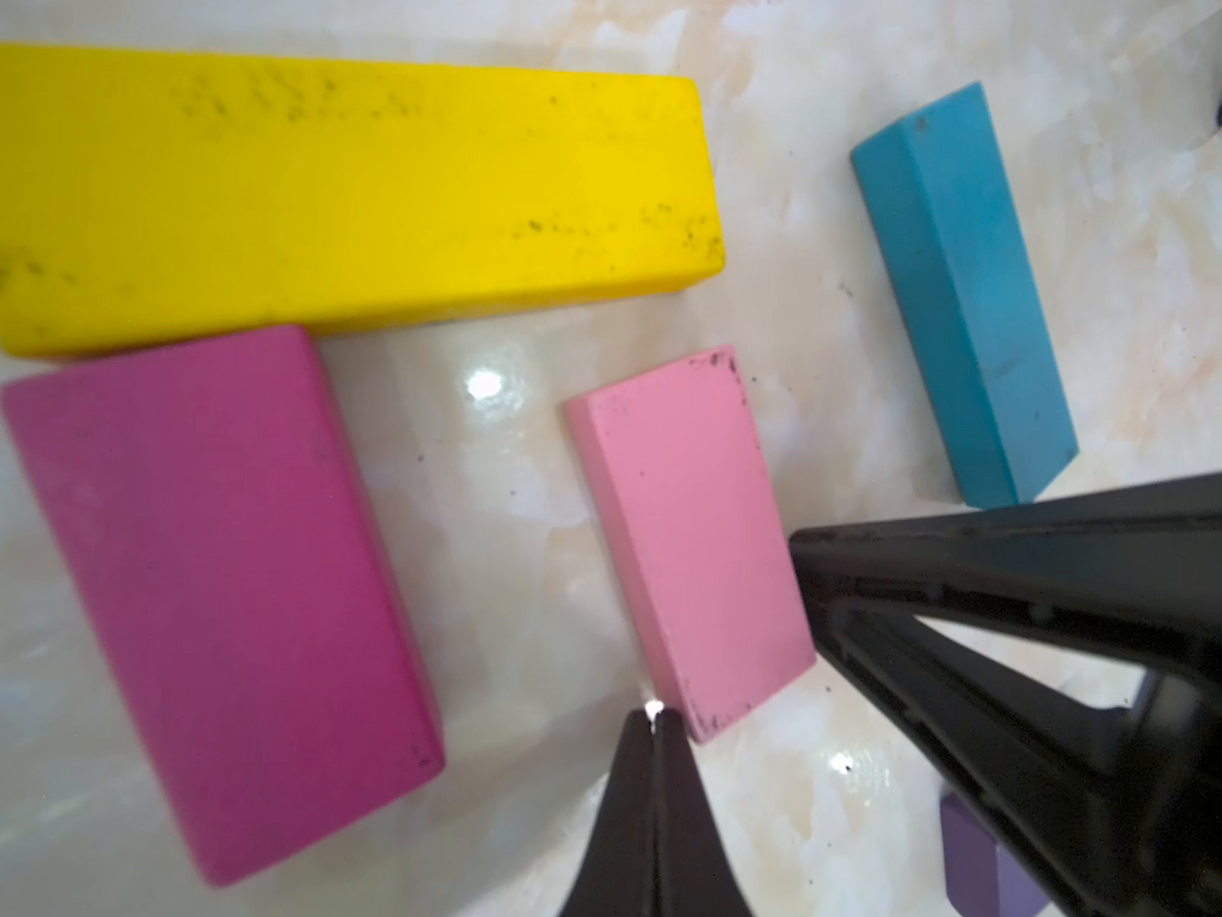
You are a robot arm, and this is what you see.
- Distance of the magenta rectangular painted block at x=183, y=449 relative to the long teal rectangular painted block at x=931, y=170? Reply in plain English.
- My estimate is 13.2 centimeters.
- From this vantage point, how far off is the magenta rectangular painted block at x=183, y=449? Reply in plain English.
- Roughly 5.8 centimeters from the viewpoint.
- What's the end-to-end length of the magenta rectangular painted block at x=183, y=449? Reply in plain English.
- Roughly 5.8 centimeters.
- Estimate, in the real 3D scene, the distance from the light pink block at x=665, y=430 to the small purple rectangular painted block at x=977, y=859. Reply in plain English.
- roughly 13.5 centimeters
